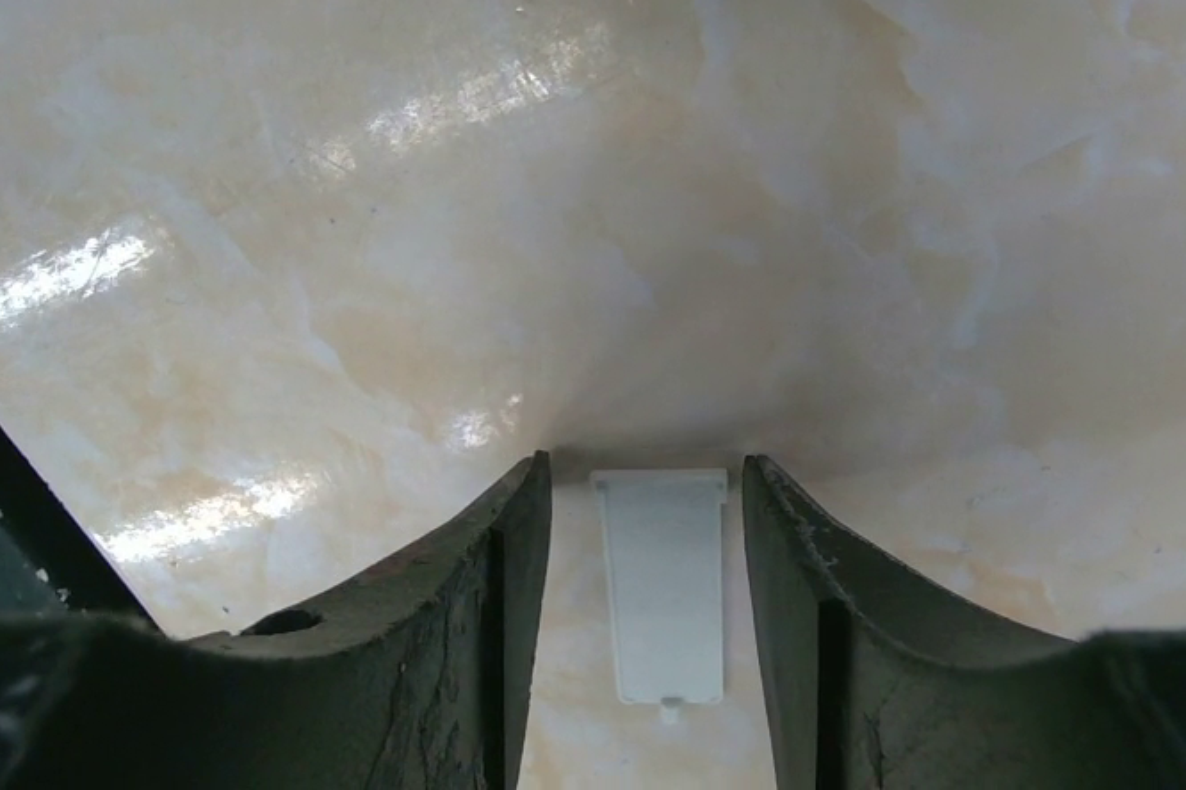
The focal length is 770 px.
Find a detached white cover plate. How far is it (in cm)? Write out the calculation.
Position in the image: (663, 504)
Opposite edges: (609, 595), (722, 595)
Span in the image = 722 - 609 = 113 px
True span ≈ 2.4 cm
Distance = focal length × true span / span in the image = 770 × 2.4 / 113 = 16.4 cm
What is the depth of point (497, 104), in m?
0.124
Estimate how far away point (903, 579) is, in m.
0.090
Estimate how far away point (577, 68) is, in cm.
12.2
